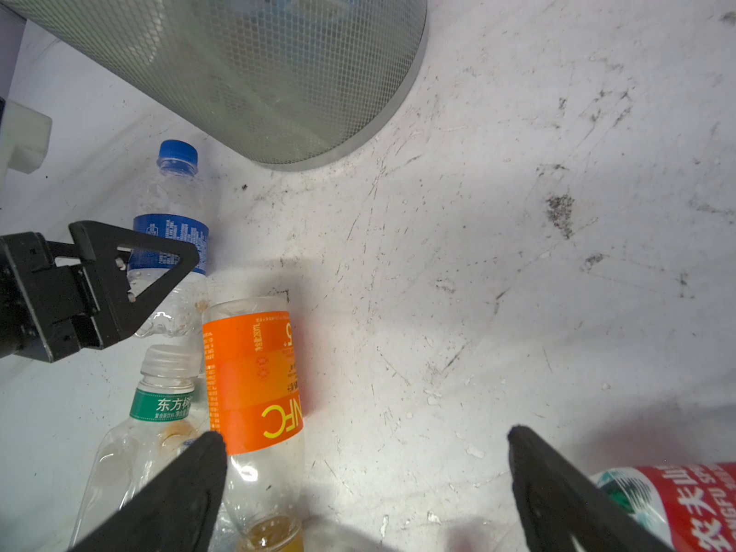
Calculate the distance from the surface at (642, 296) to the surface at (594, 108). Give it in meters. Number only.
0.115

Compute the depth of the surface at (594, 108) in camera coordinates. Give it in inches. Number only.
7.9

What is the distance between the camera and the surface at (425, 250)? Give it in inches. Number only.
8.8

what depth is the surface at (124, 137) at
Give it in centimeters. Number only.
36.1

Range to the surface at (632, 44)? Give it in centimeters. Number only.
19.9

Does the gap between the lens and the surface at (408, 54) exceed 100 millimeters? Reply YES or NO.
YES.

